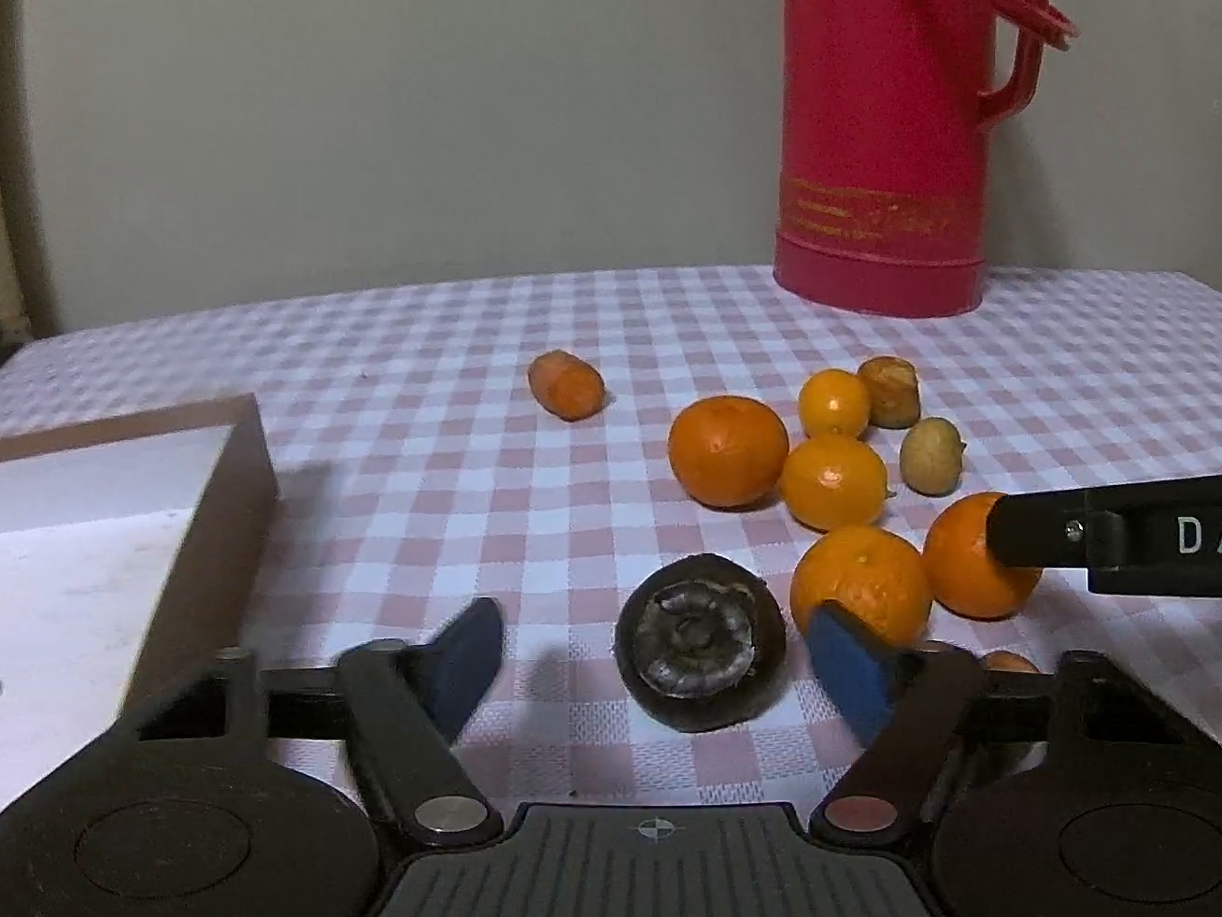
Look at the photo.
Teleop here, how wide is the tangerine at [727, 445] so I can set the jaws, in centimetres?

4.1

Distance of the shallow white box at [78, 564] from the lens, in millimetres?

202

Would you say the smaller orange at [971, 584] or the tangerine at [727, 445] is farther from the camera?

tangerine

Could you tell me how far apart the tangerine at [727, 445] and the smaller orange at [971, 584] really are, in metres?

0.091

